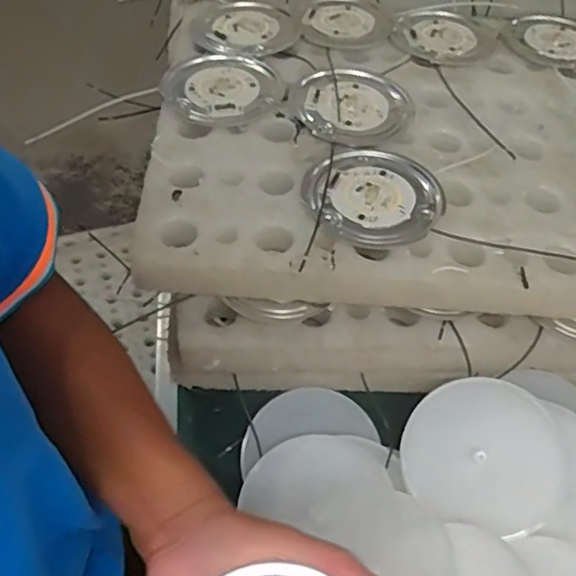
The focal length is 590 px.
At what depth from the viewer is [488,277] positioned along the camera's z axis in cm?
42.2

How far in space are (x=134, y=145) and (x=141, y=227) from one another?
1558mm

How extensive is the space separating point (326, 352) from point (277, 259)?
7.6 centimetres

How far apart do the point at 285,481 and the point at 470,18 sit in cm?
51.1

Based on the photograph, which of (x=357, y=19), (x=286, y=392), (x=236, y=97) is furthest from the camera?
(x=357, y=19)

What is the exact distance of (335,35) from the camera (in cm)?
59.2

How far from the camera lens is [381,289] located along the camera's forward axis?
0.42m

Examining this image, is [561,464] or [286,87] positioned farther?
[286,87]

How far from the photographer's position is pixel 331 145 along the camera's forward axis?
49.0cm

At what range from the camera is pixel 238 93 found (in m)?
0.53

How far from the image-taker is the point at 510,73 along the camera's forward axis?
586 millimetres

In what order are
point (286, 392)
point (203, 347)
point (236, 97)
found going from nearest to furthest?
point (203, 347) → point (286, 392) → point (236, 97)

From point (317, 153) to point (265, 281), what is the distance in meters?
0.13

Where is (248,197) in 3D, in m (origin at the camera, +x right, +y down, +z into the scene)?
(-0.031, -0.069, 0.454)

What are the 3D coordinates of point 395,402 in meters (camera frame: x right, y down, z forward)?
(0.090, 0.097, 0.494)

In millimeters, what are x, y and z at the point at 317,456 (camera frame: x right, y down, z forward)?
(22, 127, 439)

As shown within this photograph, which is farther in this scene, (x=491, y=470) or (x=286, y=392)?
(x=286, y=392)

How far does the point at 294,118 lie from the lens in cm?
50.9

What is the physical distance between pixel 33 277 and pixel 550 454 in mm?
369

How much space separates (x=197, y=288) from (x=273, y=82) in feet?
0.75

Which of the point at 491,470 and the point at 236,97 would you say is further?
the point at 236,97

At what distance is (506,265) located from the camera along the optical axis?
43.0 cm

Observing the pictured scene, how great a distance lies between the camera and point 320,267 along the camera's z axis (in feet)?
1.35
